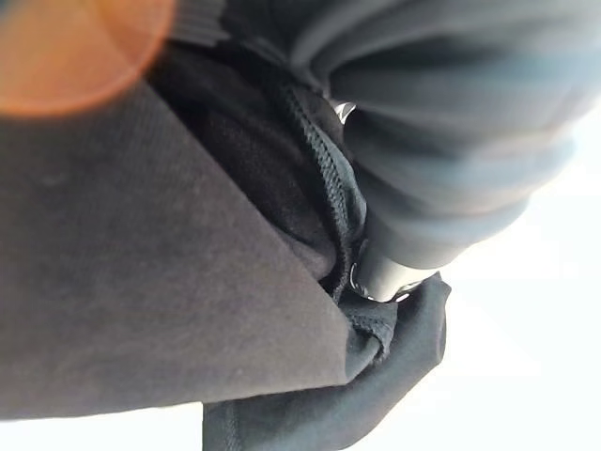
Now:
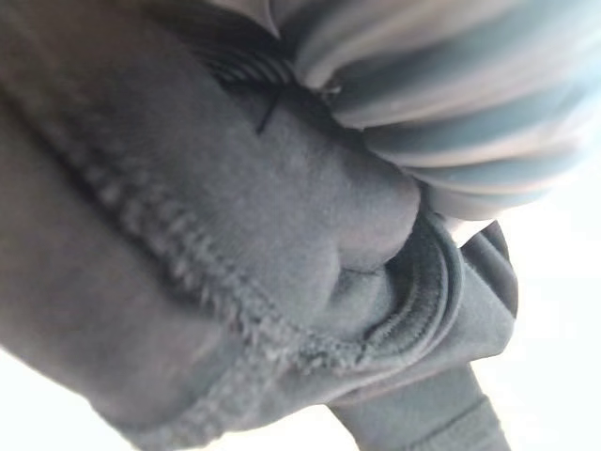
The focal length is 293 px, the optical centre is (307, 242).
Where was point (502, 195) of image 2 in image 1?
moved
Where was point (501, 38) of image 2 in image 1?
moved
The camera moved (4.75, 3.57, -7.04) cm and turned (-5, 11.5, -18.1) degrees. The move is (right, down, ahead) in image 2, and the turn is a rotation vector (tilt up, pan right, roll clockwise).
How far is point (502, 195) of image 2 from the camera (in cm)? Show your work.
Match in image 1: it moved, so can't triangulate
Depth by eye ≈ 6.6 cm
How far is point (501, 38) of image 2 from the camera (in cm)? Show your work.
Match in image 1: it moved, so can't triangulate
Depth by eye ≈ 3.8 cm
